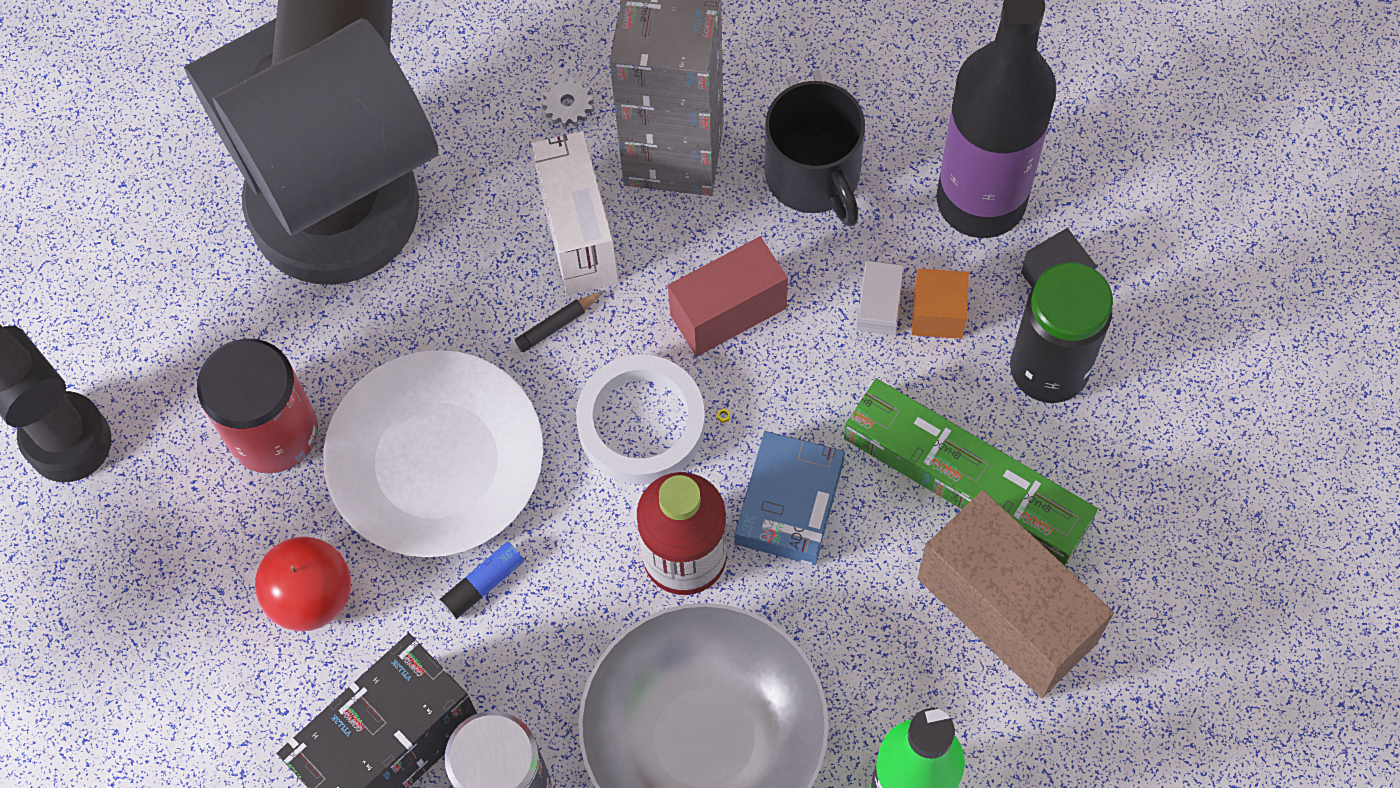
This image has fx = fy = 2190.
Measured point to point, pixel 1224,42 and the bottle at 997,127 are 1.1 feet apart.
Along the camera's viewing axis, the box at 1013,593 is 5.3 feet out.
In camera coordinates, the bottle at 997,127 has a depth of 5.4 feet.
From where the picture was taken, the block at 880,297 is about 5.8 feet away.
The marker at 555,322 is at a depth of 5.9 feet.
